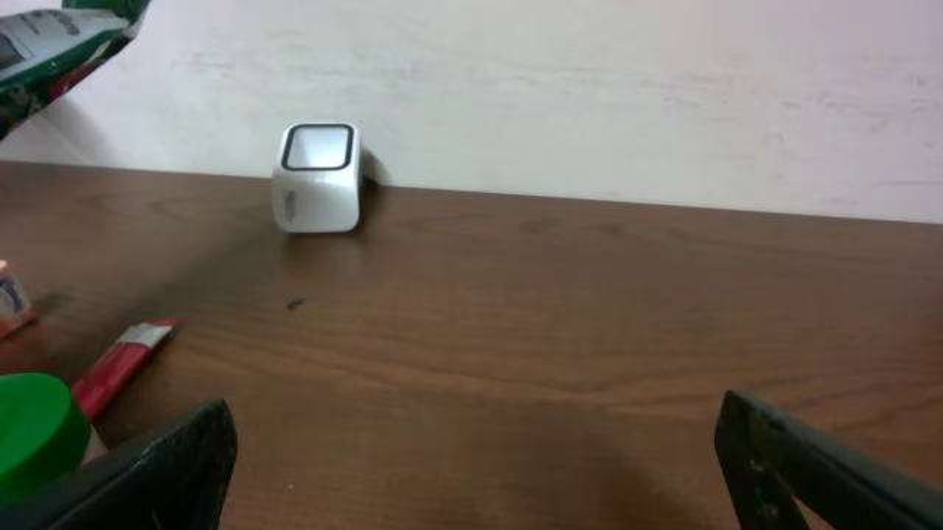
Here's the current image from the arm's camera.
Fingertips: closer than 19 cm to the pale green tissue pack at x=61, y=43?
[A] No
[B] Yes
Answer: [A] No
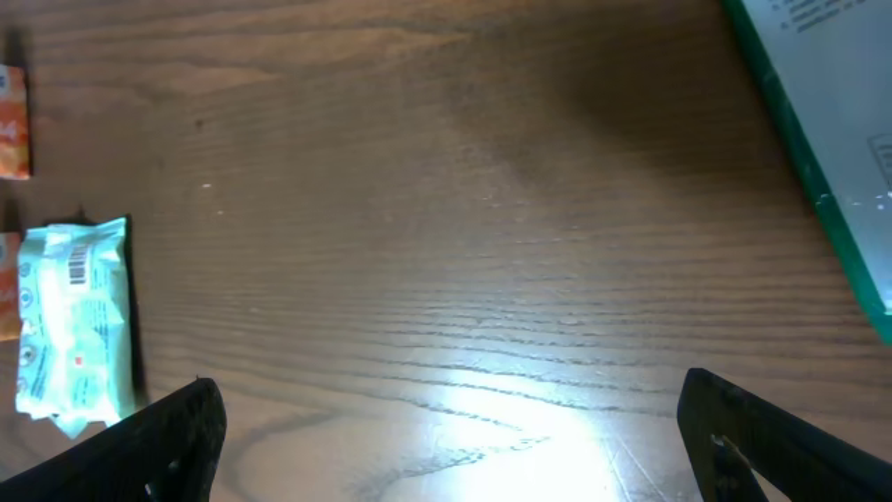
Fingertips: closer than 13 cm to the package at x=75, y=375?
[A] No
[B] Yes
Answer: [A] No
